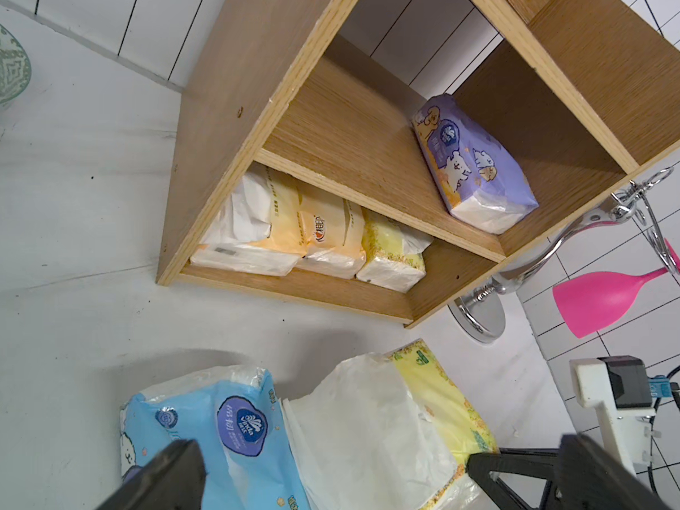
Which is closest to the camera between the purple pack @ column 481, row 181 and the light blue pack @ column 217, row 407?
A: the light blue pack
B: the purple pack
A: the light blue pack
I'm about to grab the purple pack @ column 481, row 181. How wide is it?
A: 27 millimetres
B: 46 millimetres
C: 138 millimetres
D: 80 millimetres
D: 80 millimetres
How long would the purple pack @ column 481, row 181 be if I held it up to a ruler?
A: 81 millimetres
B: 42 millimetres
C: 157 millimetres
C: 157 millimetres
